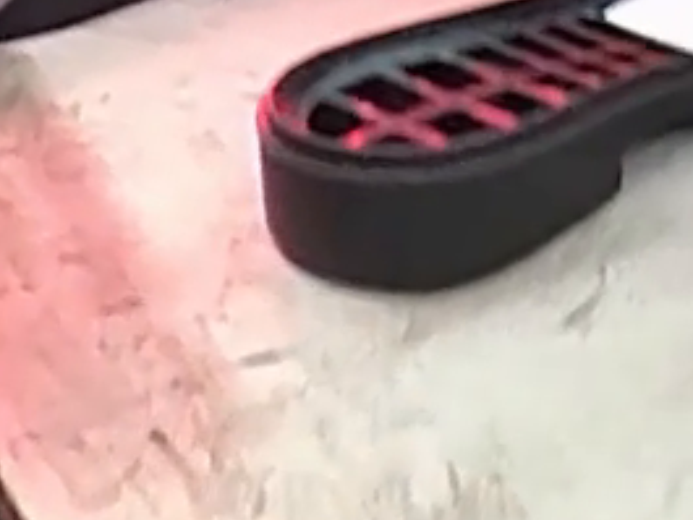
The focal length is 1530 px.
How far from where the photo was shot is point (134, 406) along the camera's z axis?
1.145ft

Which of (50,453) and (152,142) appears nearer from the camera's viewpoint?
(50,453)

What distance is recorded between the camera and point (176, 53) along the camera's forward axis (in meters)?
0.503

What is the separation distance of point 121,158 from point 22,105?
0.157 ft

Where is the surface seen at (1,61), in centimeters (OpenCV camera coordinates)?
(-11.1, -6.5, 50.4)

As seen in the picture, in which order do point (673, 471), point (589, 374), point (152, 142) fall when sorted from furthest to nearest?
point (152, 142)
point (589, 374)
point (673, 471)

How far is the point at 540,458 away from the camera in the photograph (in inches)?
12.65

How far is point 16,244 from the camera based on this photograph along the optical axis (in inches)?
16.16

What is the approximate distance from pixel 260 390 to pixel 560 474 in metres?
0.074

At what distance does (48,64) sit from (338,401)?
20.6cm

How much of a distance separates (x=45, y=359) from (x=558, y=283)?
124 mm

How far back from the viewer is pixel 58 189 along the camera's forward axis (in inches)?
17.12

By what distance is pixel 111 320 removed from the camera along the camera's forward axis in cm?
38.0

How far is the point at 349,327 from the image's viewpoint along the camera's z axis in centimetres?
36.8

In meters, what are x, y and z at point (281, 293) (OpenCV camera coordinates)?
(-0.016, 0.008, 0.381)

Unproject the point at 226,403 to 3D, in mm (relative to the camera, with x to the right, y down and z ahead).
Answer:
(-27, 32, 348)

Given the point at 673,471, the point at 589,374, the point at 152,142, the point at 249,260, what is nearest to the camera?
the point at 673,471

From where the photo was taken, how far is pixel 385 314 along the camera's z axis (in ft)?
1.216

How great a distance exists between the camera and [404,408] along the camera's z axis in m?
0.339

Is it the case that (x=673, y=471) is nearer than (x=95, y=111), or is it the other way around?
(x=673, y=471)

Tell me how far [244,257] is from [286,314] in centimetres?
2.9

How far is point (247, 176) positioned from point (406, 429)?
4.73 inches
